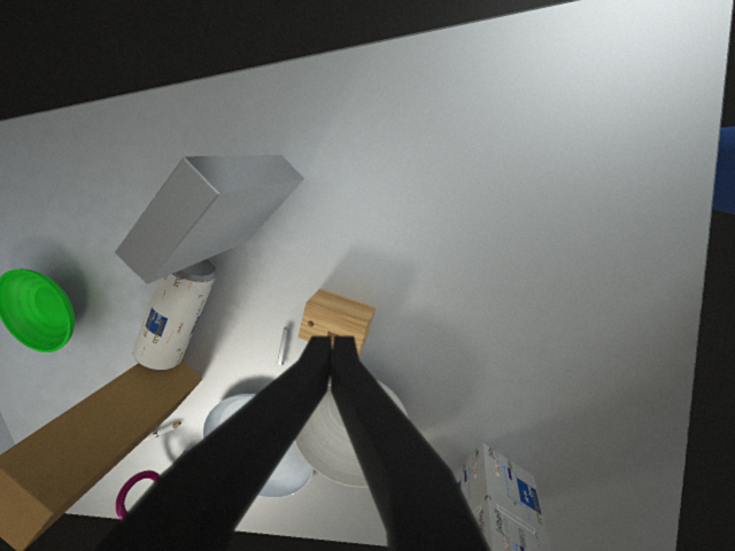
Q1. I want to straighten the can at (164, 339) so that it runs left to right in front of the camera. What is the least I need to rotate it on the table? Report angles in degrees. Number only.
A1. 61

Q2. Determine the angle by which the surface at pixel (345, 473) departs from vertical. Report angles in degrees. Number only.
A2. 8

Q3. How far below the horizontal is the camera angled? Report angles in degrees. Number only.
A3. 69

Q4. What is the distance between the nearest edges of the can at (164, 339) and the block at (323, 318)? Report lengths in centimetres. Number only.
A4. 10.9

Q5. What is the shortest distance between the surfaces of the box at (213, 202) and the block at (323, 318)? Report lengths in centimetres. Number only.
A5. 8.9

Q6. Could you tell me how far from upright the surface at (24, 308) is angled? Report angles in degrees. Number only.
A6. 59

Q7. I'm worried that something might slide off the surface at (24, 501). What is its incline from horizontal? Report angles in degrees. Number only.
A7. 0

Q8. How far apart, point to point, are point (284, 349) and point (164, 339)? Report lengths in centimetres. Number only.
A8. 12.7

